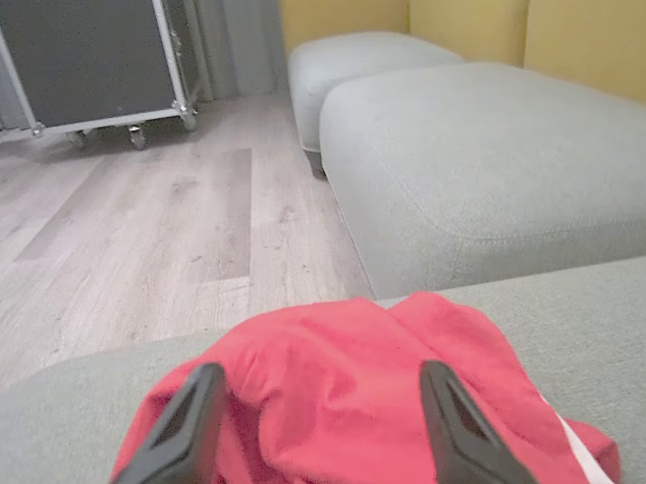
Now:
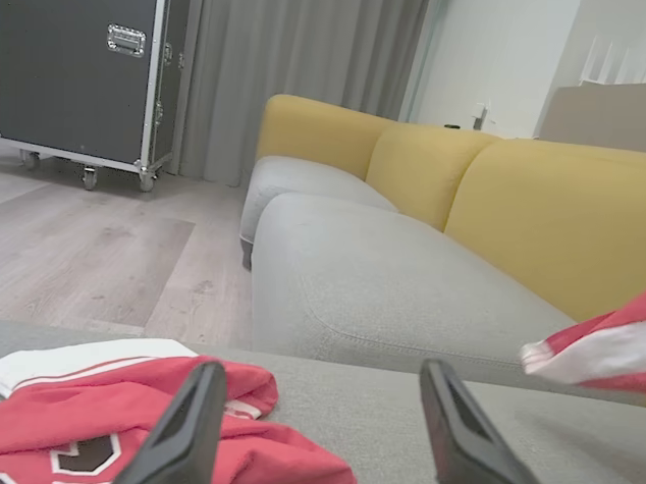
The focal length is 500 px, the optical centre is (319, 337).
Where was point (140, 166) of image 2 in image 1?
[178, 107]
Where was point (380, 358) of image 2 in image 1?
[525, 253]
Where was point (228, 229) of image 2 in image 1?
[285, 142]
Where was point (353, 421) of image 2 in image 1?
[562, 361]
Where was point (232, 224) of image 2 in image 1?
[288, 135]
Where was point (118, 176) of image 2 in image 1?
[162, 125]
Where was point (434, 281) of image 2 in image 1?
[552, 140]
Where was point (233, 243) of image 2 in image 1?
[296, 155]
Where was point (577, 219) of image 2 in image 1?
out of view
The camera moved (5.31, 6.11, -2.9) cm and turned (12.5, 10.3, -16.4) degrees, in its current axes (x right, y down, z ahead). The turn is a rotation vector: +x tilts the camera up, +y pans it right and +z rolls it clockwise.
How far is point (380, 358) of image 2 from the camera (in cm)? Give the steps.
In image 1: (525, 253)
Lens distortion: small
With the camera's turn undone = (525, 253) rotated by (-12.5, -10.3, 16.4) degrees = (426, 409)
Parallax in y = 409 - 358 = 51 px
Pixels from centre = 409 - 337 = 72 px
Depth = (focal length * move down - pixels from centre * move ahead) / parallax = (500 * 6.11 - 72 * (-2.9)) / 51 = (3055 - (-208.8)) / 51 = 3263.8 / 51 = 64.0 cm
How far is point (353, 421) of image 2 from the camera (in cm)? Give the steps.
In image 1: (562, 361)
Lens distortion: small
With the camera's turn undone = (562, 361) rotated by (-12.5, -10.3, 16.4) degrees = (437, 522)
Parallax in y = 522 - 421 = 101 px
Pixels from centre = 522 - 337 = 185 px
Depth = (focal length * move down - pixels from centre * move ahead) / parallax = (500 * 6.11 - 185 * (-2.9)) / 101 = (3055 - (-536.5)) / 101 = 3591.5 / 101 = 35.6 cm
